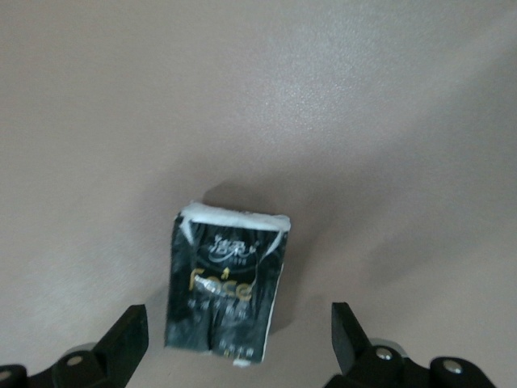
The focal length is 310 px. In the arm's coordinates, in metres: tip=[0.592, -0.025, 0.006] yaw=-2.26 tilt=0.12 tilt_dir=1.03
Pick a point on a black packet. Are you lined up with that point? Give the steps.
Black packet: pixel (227, 264)
Spot straight below the gripper: (239, 309)
Offset right in the image ≈ -0.004 m
Offset up in the image ≈ 0.028 m
Image right, in the arm's axes = (cos(yaw), sin(yaw)) = (cos(-2.26), sin(-2.26)) = (-0.636, -0.772)
Image up, in the arm's axes = (-sin(yaw), cos(yaw)) = (0.772, -0.636)
Move = offset right × image right + offset up × image up = -0.004 × (-0.636, -0.772) + 0.028 × (0.772, -0.636) = (0.024, -0.015) m
Target = tip + move = (0.592, -0.025) + (0.024, -0.015) = (0.616, -0.040) m
Distance to move = √(0.024² + (-0.015)²) = 0.028 m
Lined up (within 0.02 m)? 0.028 ≥ 0.02, so no
